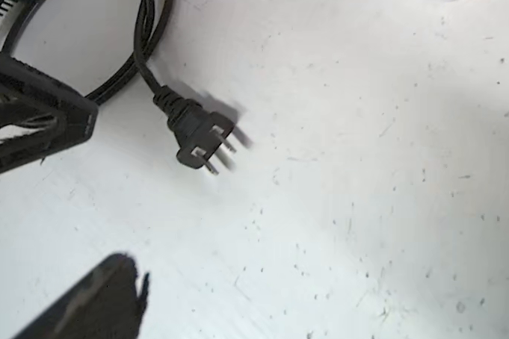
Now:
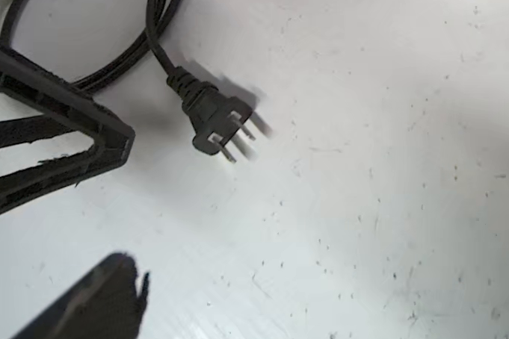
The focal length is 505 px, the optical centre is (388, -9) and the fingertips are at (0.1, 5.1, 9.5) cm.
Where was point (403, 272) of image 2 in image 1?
[375, 272]
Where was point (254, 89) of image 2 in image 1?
[236, 105]
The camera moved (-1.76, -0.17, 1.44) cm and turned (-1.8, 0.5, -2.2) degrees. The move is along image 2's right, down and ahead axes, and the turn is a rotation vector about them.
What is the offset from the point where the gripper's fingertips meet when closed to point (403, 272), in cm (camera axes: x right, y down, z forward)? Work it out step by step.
In image 1: (375, 272)
Lens distortion: small
With the camera's turn undone = (375, 272) rotated by (1.8, -0.5, 2.2) degrees = (361, 251)
Disparity in x = 361 - 403 = -42 px
Pixels from centre = 361 - 388 = -27 px
Depth = (focal length × move right - pixels from centre × move ahead) / disparity = (505 × (-1.76) - (-27) × 1.44) / (-42) = (-888.8 - (-38.88)) / (-42) = -849.92 / (-42) = 20.2 cm
Right of the camera ≈ 0.6 cm
Down from the camera ≈ 10.5 cm
Offset = (right, down, depth) - fingertips = (0.6, 10.5, 20.2) - (0.1, 5.1, 9.5) = (0.5, 5.4, 10.7) cm
Between the fingers? no
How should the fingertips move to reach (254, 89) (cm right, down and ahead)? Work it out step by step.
In image 1: (236, 105)
Lens distortion: small
With the camera's turn undone = (236, 105) rotated by (1.8, -0.5, 2.2) degrees = (228, 83)
Disparity in x = 228 - 254 = -26 px
Pixels from centre = 228 - 388 = -160 px
Depth = (focal length × move right - pixels from centre × move ahead) / disparity = (505 × (-1.76) - (-160) × 1.44) / (-26) = (-888.8 - (-230.4)) / (-26) = -658.4 / (-26) = 25.3 cm
Right of the camera ≈ -6.7 cm
Down from the camera ≈ 4.6 cm
Offset = (right, down, depth) - fingertips = (-6.7, 4.6, 25.3) - (0.1, 5.1, 9.5) = (-6.8, -0.5, 15.8) cm
Between the fingers? no
